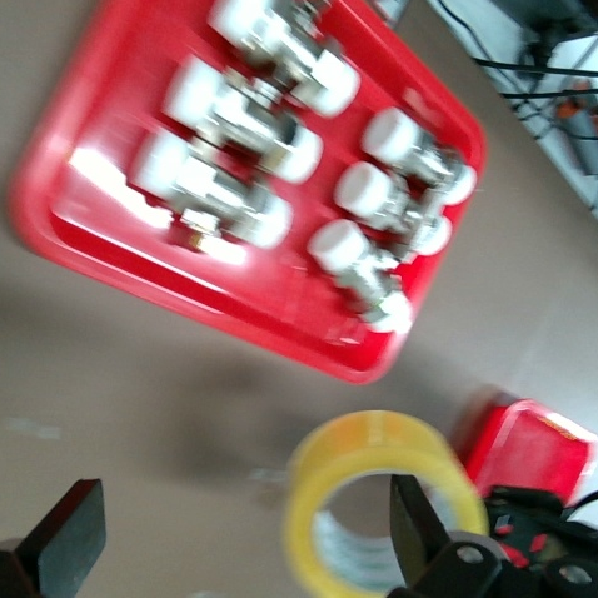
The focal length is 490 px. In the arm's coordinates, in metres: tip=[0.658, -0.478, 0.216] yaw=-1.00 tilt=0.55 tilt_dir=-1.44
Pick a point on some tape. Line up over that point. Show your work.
Tape: at (339, 563)
Spot straight below the gripper: (115, 309)
Gap right in the picture ≈ 0.080 m
Gap up in the picture ≈ -0.126 m
Picture right, in the arm's axes = (cos(yaw), sin(yaw)) = (cos(-1.00), sin(-1.00)) = (0.540, -0.841)
Picture up, in the arm's axes = (-sin(yaw), cos(yaw)) = (0.841, 0.540)
Move = gap right × picture right + gap up × picture up = 0.080 × (0.540, -0.841) + (-0.126) × (0.841, 0.540) = (-0.063, -0.135) m
Target = tip + move = (0.658, -0.478) + (-0.063, -0.135) = (0.595, -0.613) m
Distance to move = √((-0.063)² + (-0.135)²) = 0.149 m
Lined up already (within 0.02 m)? 0.149 ≥ 0.02, so no
